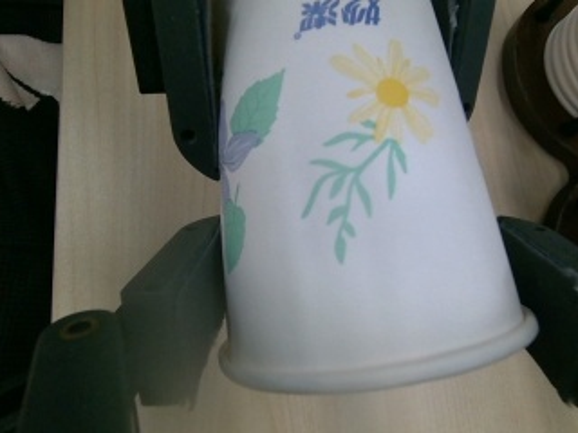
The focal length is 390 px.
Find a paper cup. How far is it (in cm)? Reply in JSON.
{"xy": [374, 305], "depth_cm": 5.3}
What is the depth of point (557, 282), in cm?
6.5
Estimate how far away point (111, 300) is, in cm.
15.5
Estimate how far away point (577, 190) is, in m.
0.184
